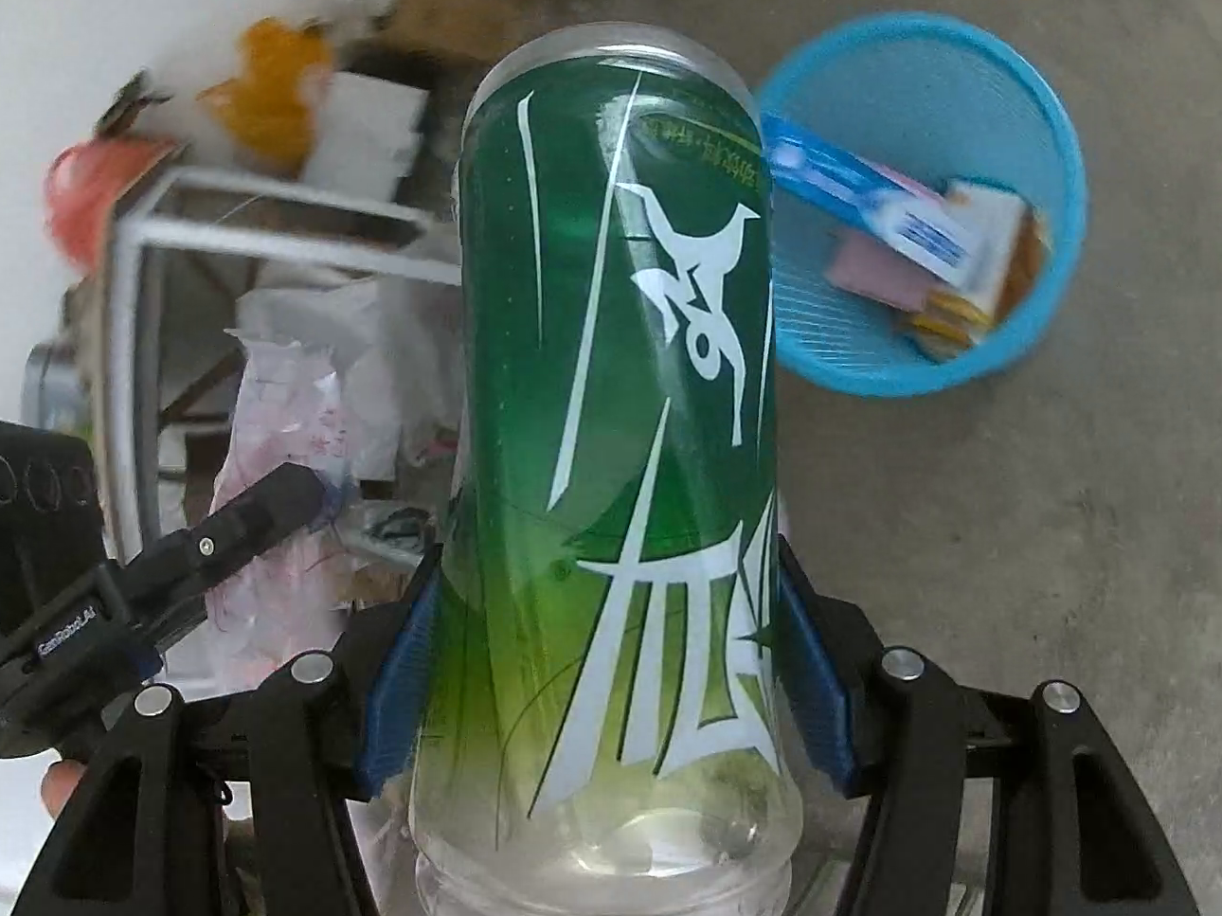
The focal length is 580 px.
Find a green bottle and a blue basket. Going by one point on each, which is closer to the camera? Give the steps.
Green bottle: pixel (606, 799), depth ≈ 7.4 cm
Blue basket: pixel (927, 97), depth ≈ 32.7 cm
Depths: 7.4 < 32.7
Closer: green bottle
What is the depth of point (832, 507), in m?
0.54
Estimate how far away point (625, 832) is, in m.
0.07
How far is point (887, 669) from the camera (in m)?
0.07
